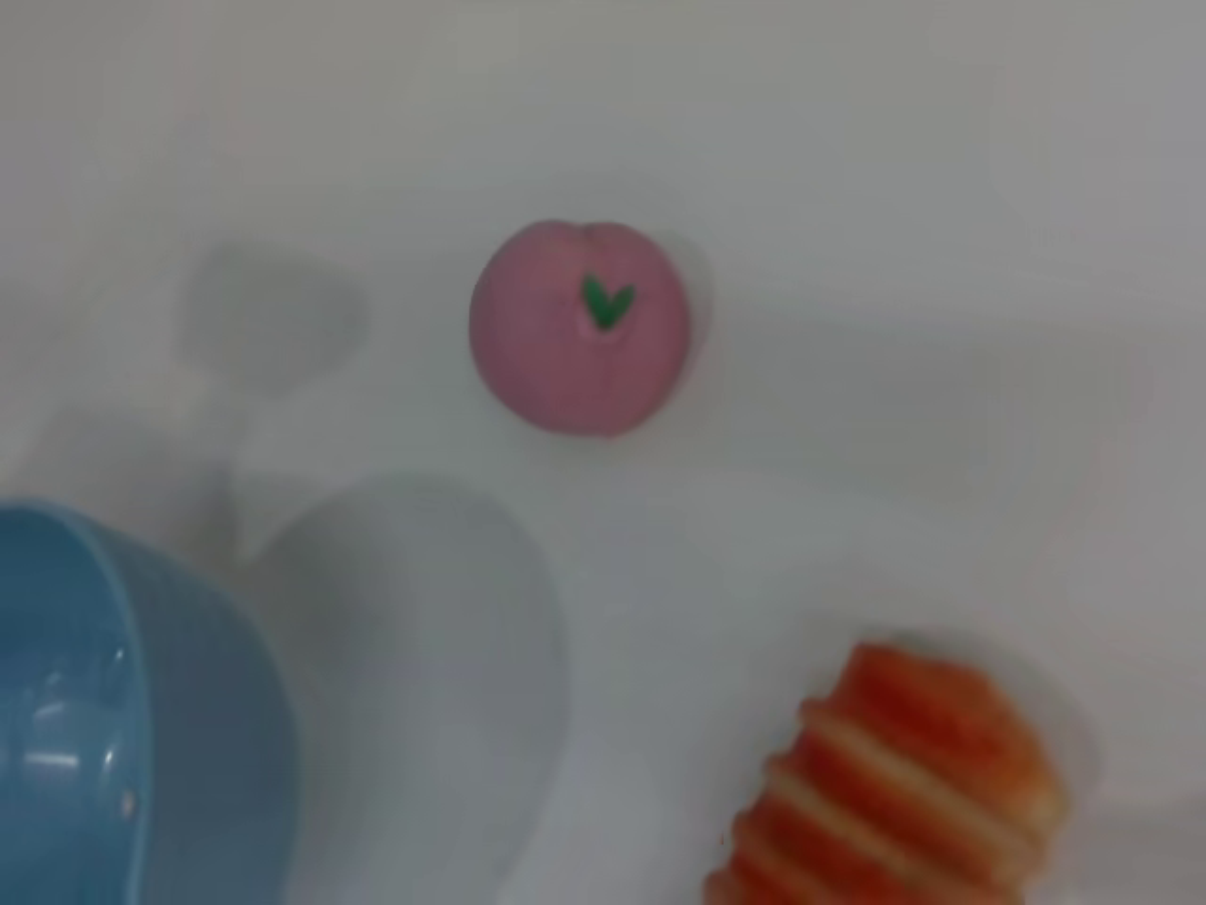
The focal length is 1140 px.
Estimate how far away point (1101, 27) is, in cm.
31.7
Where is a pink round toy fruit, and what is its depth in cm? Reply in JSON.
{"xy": [579, 319], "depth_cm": 30.6}
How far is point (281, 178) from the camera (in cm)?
46.1
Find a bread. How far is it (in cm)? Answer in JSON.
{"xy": [914, 792], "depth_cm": 24.4}
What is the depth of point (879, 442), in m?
0.305
